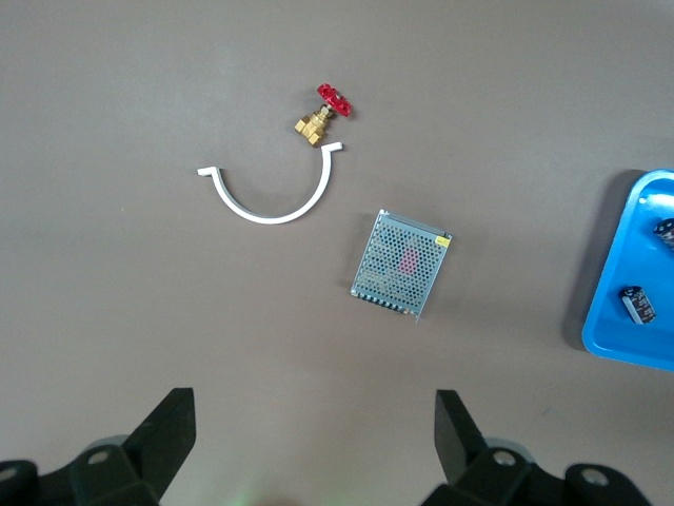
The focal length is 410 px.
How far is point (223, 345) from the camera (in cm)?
62.7
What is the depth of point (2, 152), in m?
0.58
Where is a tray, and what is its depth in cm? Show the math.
Pixel: (639, 260)
Opposite edges: (628, 197), (628, 362)
Span in the image = 362 - 197 = 165 px
Physical span ~ 23.3 cm
Depth = focal length * physical span / span in the image = 410 * 23.3 / 165 = 57.9 cm
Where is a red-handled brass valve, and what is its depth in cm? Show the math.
Pixel: (310, 127)
Opposite edges: (301, 133), (340, 94)
Span in the image = sqrt((340 - 301)**2 + (133 - 94)**2) = 55 px
Physical span ~ 7.0 cm
Depth = focal length * physical span / span in the image = 410 * 7.0 / 55 = 52.2 cm
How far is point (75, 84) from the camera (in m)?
0.56
